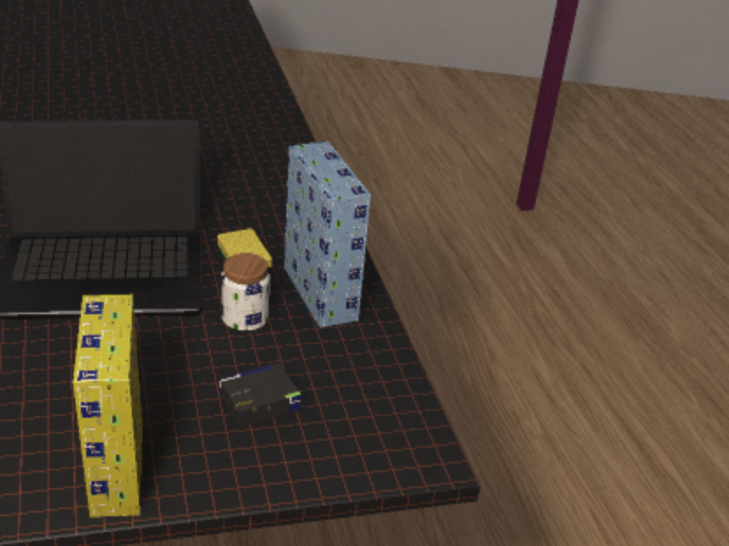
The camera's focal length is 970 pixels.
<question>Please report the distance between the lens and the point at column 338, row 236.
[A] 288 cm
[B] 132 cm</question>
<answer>B</answer>
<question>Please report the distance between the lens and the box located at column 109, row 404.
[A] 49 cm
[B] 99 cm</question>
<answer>B</answer>
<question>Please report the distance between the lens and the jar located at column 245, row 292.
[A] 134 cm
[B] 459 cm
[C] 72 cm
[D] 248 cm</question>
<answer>A</answer>
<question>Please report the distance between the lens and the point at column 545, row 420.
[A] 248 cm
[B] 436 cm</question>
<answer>A</answer>
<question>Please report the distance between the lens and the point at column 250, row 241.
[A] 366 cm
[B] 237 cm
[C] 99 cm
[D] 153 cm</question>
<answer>D</answer>
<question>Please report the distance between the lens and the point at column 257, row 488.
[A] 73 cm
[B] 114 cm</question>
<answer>B</answer>
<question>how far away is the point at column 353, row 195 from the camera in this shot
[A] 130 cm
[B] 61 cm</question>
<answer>A</answer>
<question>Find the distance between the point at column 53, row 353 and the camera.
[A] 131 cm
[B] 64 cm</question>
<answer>A</answer>
